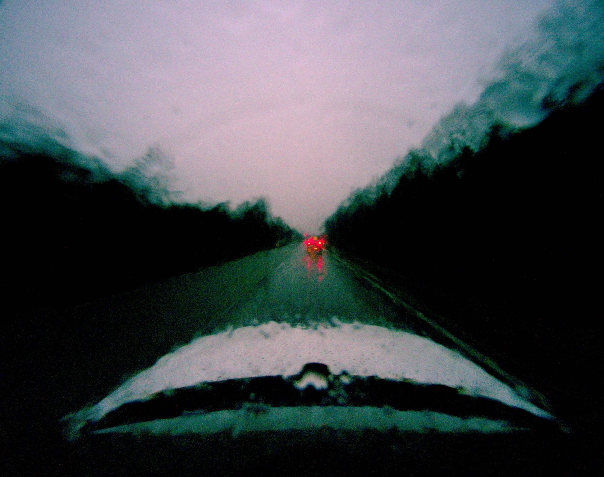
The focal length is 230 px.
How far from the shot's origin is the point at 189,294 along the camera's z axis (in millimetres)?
6352

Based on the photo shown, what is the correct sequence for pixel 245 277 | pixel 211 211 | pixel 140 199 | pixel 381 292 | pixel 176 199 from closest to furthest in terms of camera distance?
1. pixel 381 292
2. pixel 245 277
3. pixel 140 199
4. pixel 176 199
5. pixel 211 211

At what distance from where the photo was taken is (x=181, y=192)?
19.5 metres

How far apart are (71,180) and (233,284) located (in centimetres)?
905

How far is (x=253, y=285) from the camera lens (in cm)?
748

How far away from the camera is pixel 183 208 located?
826 inches

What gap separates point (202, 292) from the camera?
21.5ft

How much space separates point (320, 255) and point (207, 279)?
51.0ft

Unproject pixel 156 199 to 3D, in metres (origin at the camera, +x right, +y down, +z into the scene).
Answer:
(-10.48, -2.63, 15.85)

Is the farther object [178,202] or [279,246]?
[279,246]

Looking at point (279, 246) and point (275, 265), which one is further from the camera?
point (279, 246)

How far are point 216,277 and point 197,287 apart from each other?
2.18 meters

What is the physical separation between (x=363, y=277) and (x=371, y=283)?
4.73 feet

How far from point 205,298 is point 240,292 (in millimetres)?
943

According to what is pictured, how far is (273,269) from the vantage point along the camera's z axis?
37.6 ft

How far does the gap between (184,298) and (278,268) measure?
5978mm

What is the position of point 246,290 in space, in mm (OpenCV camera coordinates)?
(-1771, 1576, 6728)

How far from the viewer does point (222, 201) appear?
113 feet

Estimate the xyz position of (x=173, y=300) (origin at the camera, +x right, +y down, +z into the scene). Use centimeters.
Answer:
(-344, 162, 585)

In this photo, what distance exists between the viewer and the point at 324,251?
23.5m

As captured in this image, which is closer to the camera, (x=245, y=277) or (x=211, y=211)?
(x=245, y=277)

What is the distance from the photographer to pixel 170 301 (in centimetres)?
575

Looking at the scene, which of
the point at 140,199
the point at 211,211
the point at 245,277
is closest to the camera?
the point at 245,277
